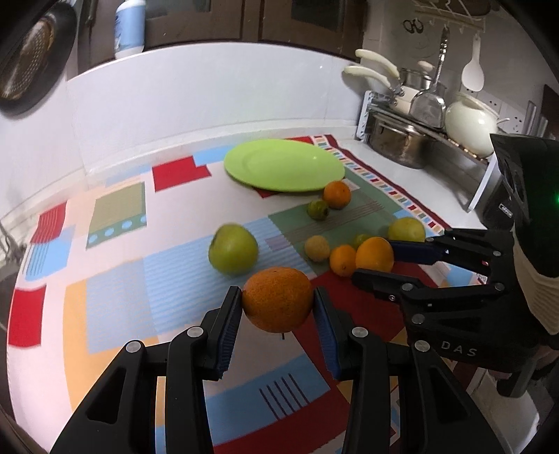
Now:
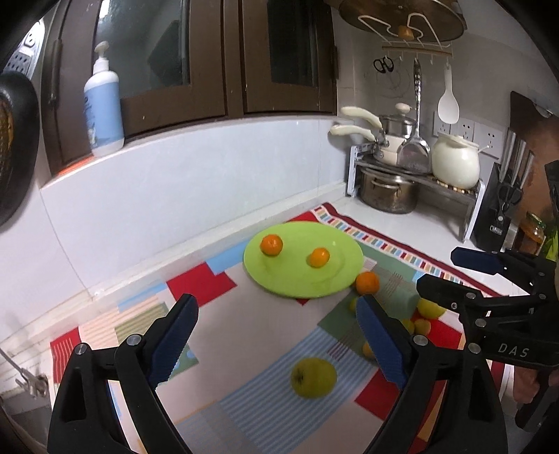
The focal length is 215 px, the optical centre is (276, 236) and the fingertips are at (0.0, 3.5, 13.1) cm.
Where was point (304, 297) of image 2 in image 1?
[264, 188]
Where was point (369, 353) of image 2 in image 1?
[310, 253]
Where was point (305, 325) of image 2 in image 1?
[256, 213]
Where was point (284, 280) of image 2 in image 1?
[253, 175]
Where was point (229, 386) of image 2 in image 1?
[159, 246]
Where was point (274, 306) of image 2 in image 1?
[235, 194]
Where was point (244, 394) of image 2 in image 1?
[166, 256]
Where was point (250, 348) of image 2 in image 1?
[195, 220]
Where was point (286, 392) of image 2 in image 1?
[203, 261]
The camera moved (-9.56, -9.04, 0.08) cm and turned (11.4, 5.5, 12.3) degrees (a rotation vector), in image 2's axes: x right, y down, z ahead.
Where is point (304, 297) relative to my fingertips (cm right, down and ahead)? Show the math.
In image 1: (264, 188)
Lens distortion: small
Corrected for the turn = (264, 188) rotated by (-11.4, -5.5, -12.3) degrees = (238, 237)
Shift in x = 238 - 304 = -66 px
Pixels from centre = 238 - 276 = -38 px
Depth = (focal length * move right - pixels from centre * move ahead) / shift = (215 * (-9.56) - (-38) * 0.08) / (-66) = (-2055.4 - (-3.04)) / (-66) = -2052.36 / (-66) = 31.1 cm
Right of the camera ~ 4.1 cm
Down from the camera ~ 9.1 cm
Offset = (right, down, depth) - fingertips = (4.1, 9.1, 31.1) - (0.0, 3.5, 13.1) = (4.1, 5.6, 18.0) cm
Would closing now pinch that exact spot? no
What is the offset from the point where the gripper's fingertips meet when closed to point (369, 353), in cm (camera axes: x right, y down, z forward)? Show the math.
In image 1: (310, 253)
Lens distortion: too large to triangulate
Depth by eye ~ 22.0 cm
Right of the camera ~ 11.4 cm
Down from the camera ~ 14.5 cm
Offset = (right, down, depth) - fingertips = (11.4, 14.5, 22.0) - (0.0, 3.5, 13.1) = (11.4, 11.0, 8.9) cm
Would closing now pinch that exact spot? no
